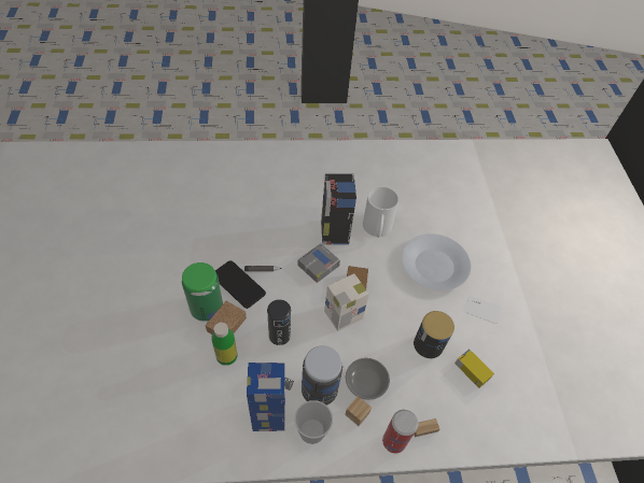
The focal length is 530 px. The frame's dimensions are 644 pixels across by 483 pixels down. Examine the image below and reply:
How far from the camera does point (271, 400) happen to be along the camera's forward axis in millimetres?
996

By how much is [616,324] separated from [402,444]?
69.0 centimetres

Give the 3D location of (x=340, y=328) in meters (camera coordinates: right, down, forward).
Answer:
(0.046, 0.215, 1.299)

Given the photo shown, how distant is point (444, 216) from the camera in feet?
5.078

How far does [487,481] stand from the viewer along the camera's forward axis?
67.07 inches

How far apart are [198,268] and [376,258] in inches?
19.12

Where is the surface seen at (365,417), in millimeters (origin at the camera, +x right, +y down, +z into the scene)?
(97, 395, 1168)

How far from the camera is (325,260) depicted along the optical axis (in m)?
1.395

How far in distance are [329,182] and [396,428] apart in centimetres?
61.5

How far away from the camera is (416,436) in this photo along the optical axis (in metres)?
1.146

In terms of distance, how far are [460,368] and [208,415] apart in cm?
59.5

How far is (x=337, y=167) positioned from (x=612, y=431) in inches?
39.85

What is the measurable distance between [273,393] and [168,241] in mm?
634

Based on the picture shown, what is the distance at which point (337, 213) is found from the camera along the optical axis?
1.357 metres

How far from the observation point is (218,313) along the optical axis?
1275 millimetres

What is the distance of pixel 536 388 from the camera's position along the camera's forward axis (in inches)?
48.71

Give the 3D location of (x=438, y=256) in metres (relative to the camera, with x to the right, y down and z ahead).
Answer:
(0.319, 0.041, 1.454)

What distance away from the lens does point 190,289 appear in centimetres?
119.0
